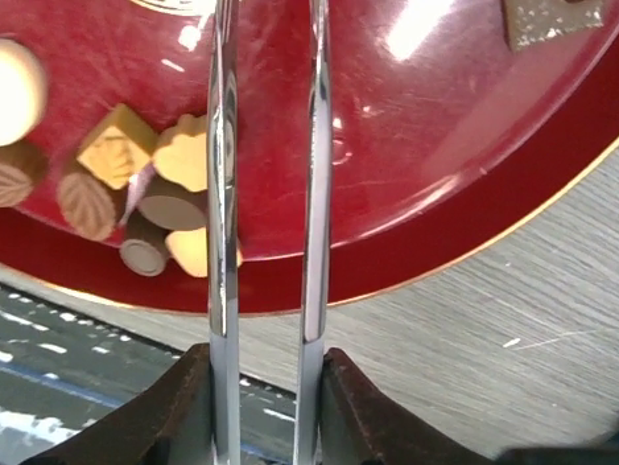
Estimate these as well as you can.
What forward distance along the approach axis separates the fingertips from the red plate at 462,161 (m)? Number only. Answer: 0.090
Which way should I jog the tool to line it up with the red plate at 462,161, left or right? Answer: right
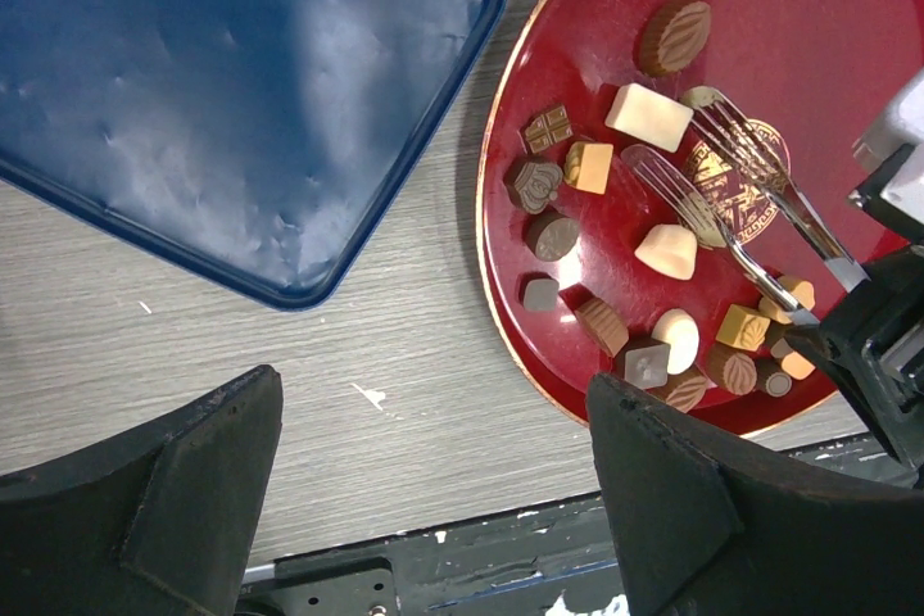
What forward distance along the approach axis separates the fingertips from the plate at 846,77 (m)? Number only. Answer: 0.199
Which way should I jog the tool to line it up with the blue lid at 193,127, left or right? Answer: left
